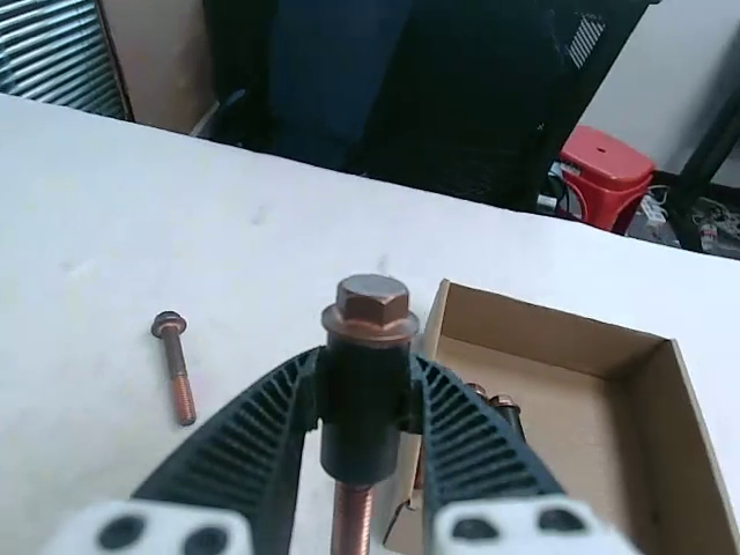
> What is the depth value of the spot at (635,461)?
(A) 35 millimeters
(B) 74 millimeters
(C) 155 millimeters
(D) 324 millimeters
D
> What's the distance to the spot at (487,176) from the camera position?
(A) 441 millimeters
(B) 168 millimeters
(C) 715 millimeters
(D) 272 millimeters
C
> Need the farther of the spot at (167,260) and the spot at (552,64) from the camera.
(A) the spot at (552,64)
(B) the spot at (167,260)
A
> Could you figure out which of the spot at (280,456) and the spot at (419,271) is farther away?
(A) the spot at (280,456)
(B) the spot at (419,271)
B
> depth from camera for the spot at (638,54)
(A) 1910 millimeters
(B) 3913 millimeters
A
